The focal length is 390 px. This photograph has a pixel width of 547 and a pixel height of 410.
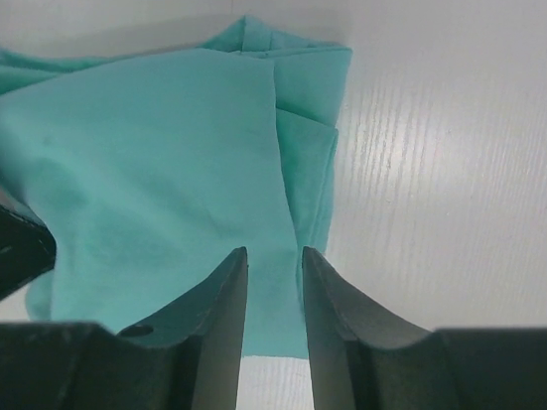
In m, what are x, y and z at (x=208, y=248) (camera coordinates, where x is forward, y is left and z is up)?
(0.248, 0.041, -0.028)

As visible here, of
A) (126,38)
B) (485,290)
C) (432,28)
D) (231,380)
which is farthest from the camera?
(485,290)

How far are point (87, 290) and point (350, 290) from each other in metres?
0.211

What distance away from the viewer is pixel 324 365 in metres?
0.085

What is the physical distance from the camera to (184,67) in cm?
21.7

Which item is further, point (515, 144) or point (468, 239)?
point (468, 239)

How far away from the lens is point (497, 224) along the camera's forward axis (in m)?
0.248

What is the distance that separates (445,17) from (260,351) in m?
0.245

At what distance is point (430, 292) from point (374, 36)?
0.173 metres

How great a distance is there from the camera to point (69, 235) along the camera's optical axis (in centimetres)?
23.8

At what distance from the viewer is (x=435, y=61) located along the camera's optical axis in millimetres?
223

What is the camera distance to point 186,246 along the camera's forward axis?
24.8 cm

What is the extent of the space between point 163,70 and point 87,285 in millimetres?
145

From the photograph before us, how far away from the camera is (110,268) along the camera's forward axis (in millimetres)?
251

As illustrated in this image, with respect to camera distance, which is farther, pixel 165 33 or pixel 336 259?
pixel 336 259

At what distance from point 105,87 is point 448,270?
0.805 ft

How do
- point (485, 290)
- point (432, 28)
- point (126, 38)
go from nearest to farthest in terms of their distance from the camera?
point (432, 28) < point (126, 38) < point (485, 290)

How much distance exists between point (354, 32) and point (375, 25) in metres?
0.012

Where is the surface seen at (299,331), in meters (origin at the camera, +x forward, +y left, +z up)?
(0.269, -0.018, -0.088)

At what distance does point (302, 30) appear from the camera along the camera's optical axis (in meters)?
0.225

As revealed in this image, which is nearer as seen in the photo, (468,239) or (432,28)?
(432,28)

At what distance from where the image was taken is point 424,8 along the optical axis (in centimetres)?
21.6

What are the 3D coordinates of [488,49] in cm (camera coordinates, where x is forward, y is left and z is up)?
(21.8, -12.3, 8.9)
